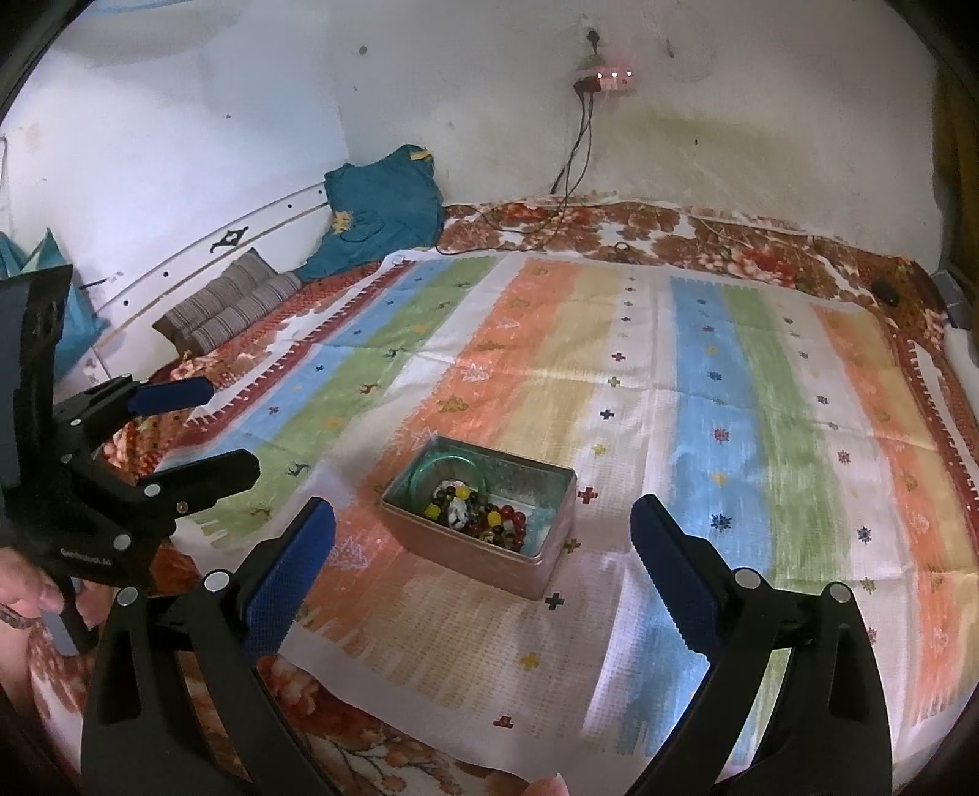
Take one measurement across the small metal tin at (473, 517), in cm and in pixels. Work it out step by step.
Physical size ≈ 11.0 cm
Opposite edges: (454, 570), (499, 451)
Size in pixels = √((499 − 454)² + (570 − 451)²) = 127 px
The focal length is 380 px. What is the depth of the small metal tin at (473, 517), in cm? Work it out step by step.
Distance from the camera = focal length × physical size ÷ size in pixels = 380 × 11.0 ÷ 127 = 32.9 cm
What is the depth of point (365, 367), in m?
0.568
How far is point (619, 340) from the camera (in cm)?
53.5
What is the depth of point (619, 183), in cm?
91.2
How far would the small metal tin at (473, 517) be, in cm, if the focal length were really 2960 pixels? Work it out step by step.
Distance from the camera = focal length × physical size ÷ size in pixels = 2960 × 11.0 ÷ 127 = 256.4 cm
